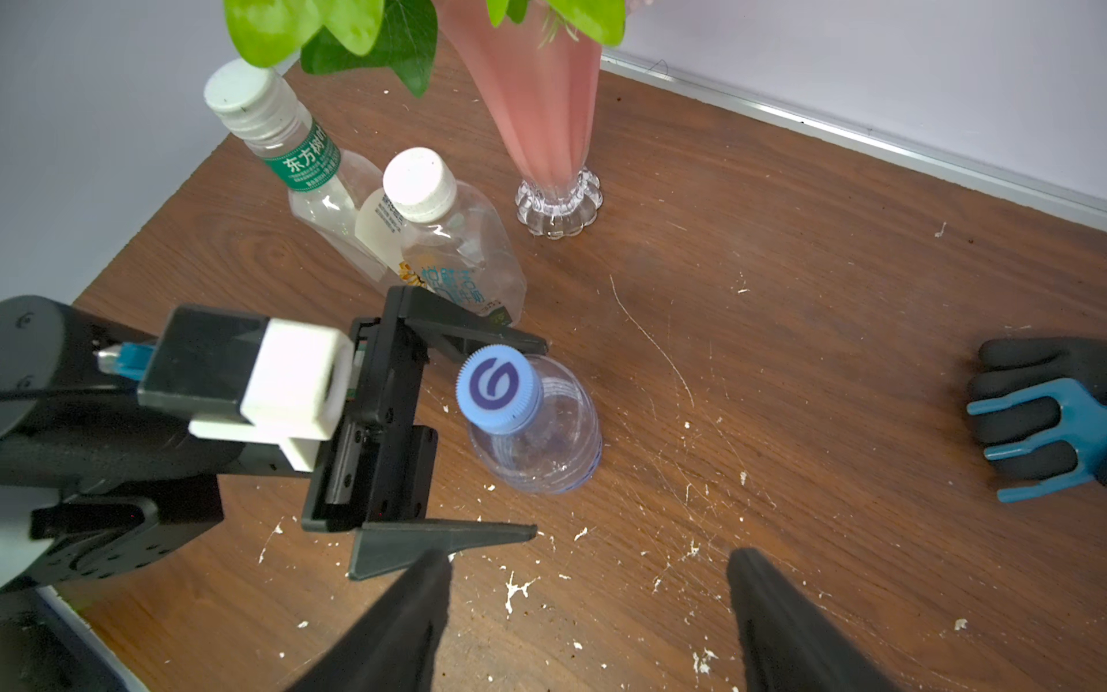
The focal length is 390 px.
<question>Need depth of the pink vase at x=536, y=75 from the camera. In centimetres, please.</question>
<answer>23.9 centimetres</answer>
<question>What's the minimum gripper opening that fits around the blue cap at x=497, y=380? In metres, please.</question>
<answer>0.036 metres</answer>
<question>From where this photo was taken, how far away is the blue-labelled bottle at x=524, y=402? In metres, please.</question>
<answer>0.163 metres</answer>
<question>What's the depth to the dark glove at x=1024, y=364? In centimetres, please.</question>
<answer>32.8 centimetres</answer>
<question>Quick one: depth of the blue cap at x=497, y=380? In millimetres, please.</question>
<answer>164 millimetres</answer>
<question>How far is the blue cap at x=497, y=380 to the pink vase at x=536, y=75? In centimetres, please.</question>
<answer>18.7 centimetres</answer>
